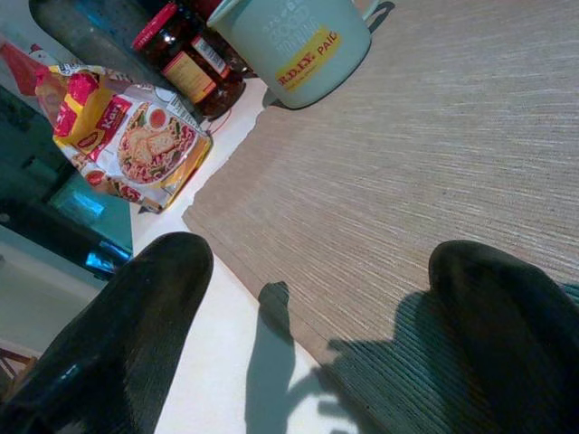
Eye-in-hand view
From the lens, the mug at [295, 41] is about 227 mm away.
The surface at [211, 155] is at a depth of 342 mm.
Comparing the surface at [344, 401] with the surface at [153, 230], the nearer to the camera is the surface at [344, 401].
